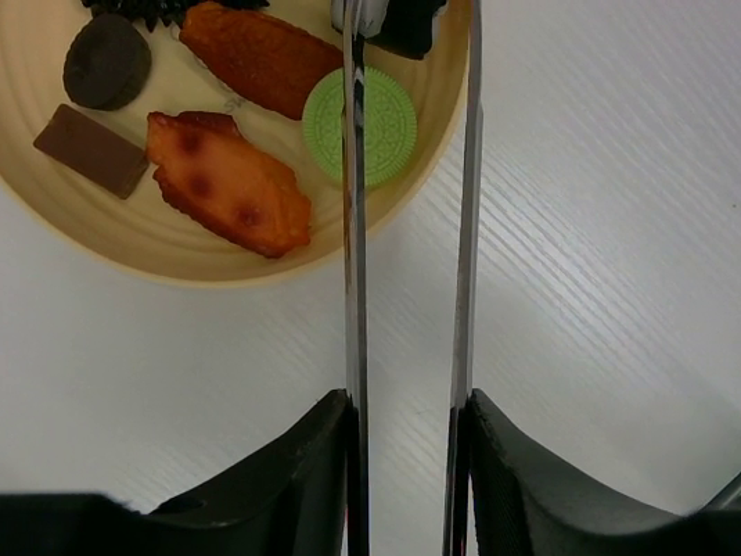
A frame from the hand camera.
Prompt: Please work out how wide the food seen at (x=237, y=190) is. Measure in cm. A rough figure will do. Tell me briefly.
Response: A gripper closing on the food seen at (x=237, y=190) needs an opening of about 4 centimeters.

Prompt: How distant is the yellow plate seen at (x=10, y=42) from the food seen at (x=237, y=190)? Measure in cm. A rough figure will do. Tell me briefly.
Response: The food seen at (x=237, y=190) and the yellow plate seen at (x=10, y=42) are 11 centimeters apart.

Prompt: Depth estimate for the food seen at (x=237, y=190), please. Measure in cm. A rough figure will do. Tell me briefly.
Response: From the viewpoint of this photo, the food seen at (x=237, y=190) is 21 centimeters away.

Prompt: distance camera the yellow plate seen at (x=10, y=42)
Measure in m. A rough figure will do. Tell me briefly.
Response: Measured from the camera, the yellow plate seen at (x=10, y=42) is 0.21 meters away.

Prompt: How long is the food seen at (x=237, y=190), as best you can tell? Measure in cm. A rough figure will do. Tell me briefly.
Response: Measured end to end, the food seen at (x=237, y=190) is approximately 7 centimeters.

